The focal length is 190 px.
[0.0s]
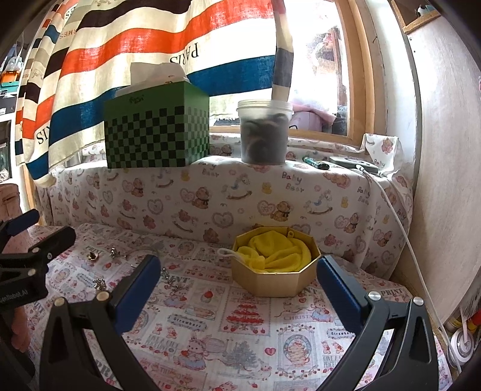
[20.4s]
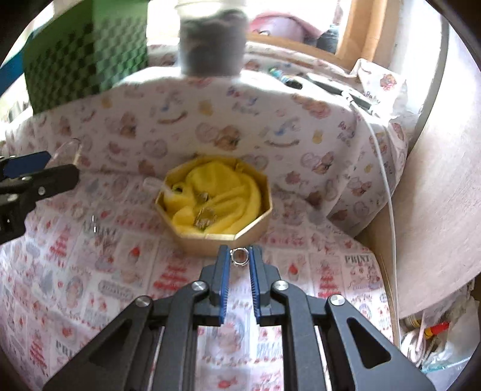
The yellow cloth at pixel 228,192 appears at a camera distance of 21.4 centimeters.
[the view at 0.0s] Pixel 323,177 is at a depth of 25.6 centimeters.
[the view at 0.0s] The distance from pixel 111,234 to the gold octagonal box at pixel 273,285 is 33.5 centimeters.
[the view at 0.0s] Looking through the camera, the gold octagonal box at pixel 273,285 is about 19.8 centimeters away.
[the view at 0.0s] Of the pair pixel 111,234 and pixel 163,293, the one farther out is pixel 111,234.
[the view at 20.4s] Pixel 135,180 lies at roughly 24.3 centimeters from the camera.
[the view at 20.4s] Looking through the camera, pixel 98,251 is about 16.3 centimeters away.
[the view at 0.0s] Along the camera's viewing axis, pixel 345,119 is 38.3 centimeters out.
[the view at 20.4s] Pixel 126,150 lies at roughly 21.9 centimeters from the camera.
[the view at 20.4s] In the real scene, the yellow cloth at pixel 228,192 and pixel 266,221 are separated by 5.7 centimeters, point to point.
